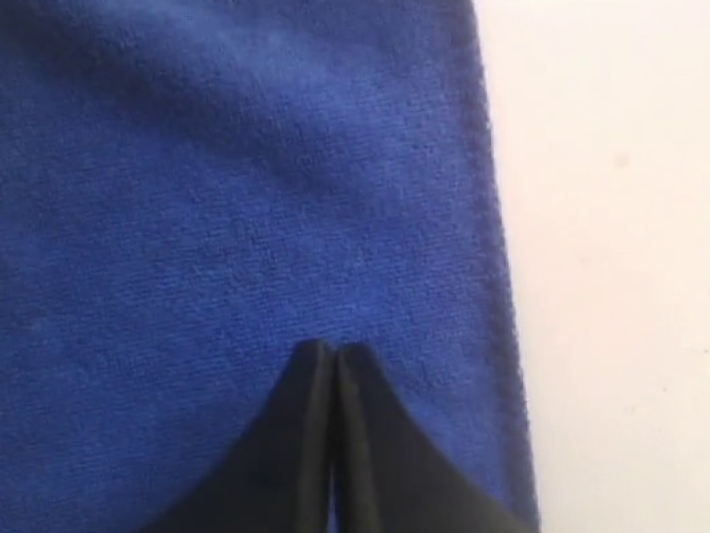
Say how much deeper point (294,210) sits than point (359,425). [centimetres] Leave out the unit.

5.0

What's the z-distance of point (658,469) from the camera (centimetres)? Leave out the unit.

16.0

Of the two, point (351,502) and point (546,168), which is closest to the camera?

point (351,502)

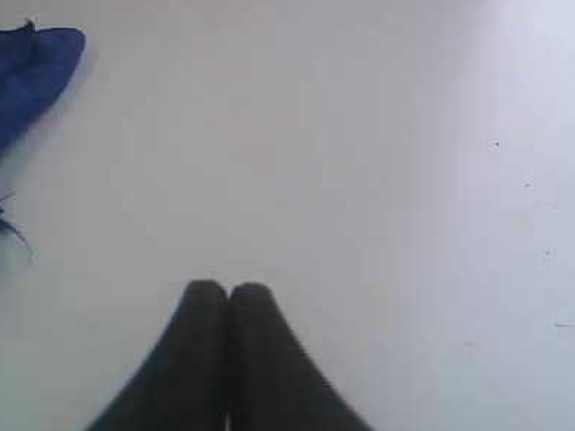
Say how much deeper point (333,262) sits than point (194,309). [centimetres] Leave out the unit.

24.2

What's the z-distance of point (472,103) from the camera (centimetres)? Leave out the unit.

46.1

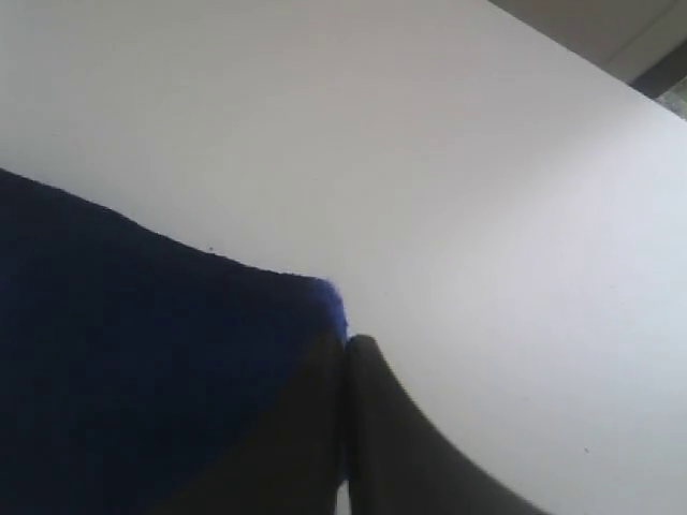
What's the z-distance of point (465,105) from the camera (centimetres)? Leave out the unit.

43.2

